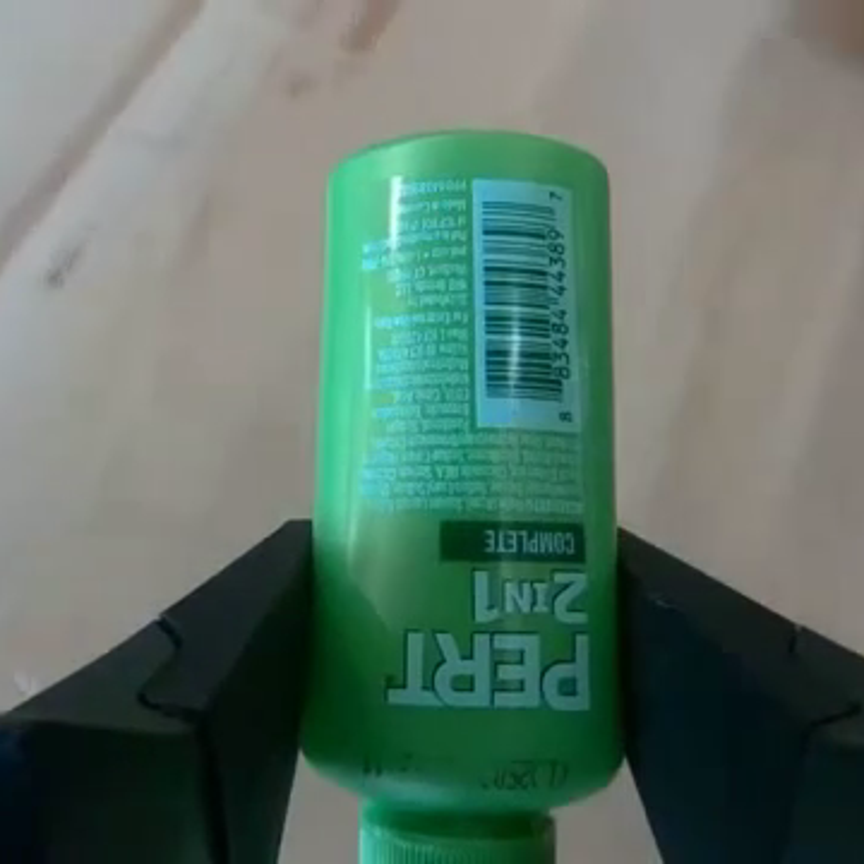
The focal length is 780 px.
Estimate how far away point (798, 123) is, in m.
0.196
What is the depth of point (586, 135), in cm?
19.0
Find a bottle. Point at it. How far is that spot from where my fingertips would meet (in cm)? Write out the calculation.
Where the fingertips would meet: at (454, 574), depth ≈ 11.0 cm
Bottle: at (466, 433), depth ≈ 8.6 cm
Forward = object depth − fingertip depth = 8.6 − 11.0 = -2.4 cm
Right of the fingertips ≈ -0.1 cm
Down from the fingertips ≈ -2.0 cm
Straight-line distance = √(forward² + right² + down²) = √((-2.4)² + (-0.1)² + (-2.0)²) = 3.1 cm
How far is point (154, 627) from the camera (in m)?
0.075
